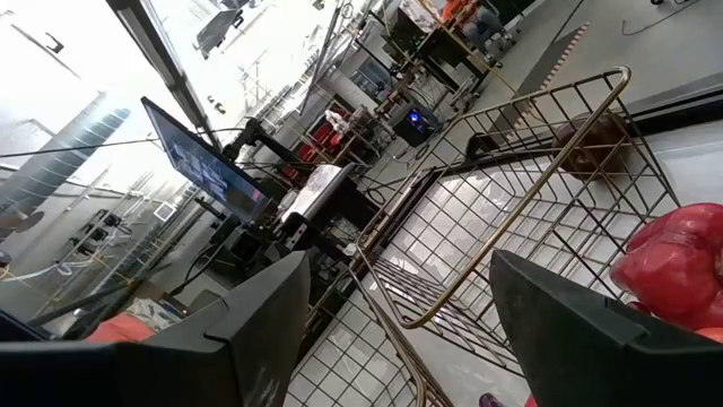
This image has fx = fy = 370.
In camera coordinates, the point at x=69, y=207 has a depth of 3.17 meters.
The camera sees the point at x=150, y=187 at a depth of 3.64 meters.
Measured from the camera, the point at x=95, y=287 is 3.44 meters away.
The image puts the point at x=105, y=258 at a depth of 3.43 meters.
The distance between the camera and the point at x=525, y=29 comes out to 3.78 meters.
The point at x=251, y=267 lies at roughly 0.61 meters from the camera.
The z-distance from the camera to the point at x=52, y=109 is 2.72 meters.
A straight line from the point at x=95, y=287 to the point at x=69, y=207 would be 0.81 meters long.
